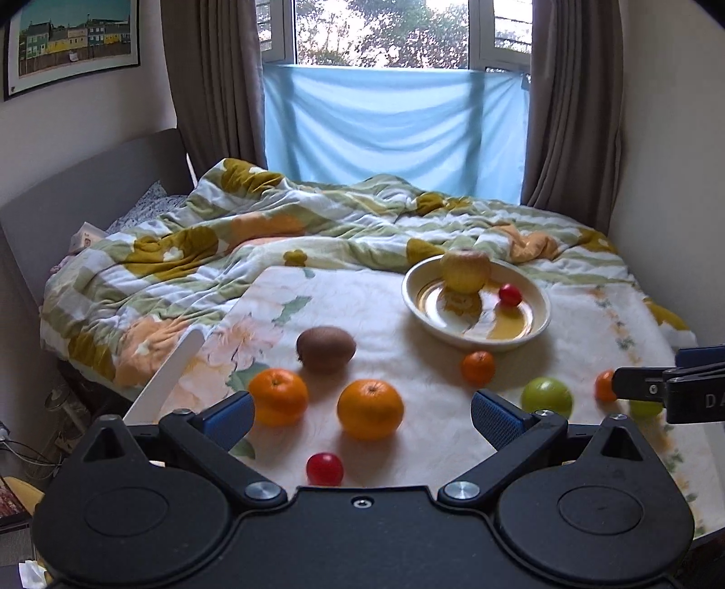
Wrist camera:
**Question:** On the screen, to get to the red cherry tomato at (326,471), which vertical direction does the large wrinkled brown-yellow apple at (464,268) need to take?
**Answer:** down

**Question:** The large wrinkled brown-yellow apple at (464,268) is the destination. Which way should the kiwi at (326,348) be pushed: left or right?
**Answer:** right

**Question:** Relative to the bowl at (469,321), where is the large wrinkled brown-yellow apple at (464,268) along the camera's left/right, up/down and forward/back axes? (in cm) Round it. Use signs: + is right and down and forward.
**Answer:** +0, -7, +1

